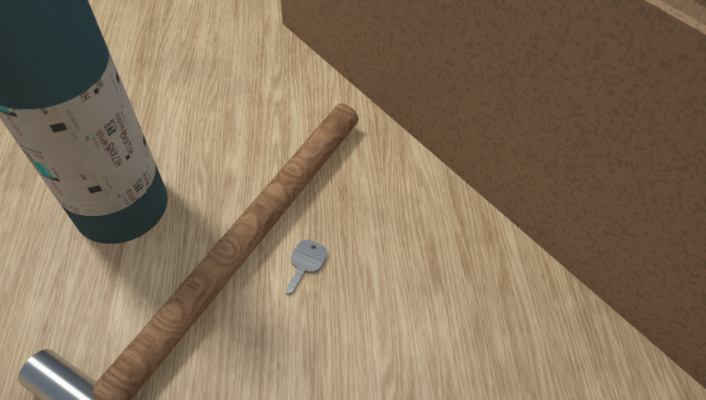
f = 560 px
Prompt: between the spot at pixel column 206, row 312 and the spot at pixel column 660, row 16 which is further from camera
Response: The spot at pixel column 206, row 312.

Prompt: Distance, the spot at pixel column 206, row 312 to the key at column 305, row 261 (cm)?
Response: 8.3 centimetres.

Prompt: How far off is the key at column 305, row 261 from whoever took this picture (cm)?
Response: 43.7 centimetres.

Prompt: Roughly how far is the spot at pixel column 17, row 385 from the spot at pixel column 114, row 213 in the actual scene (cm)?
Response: 13.1 centimetres.

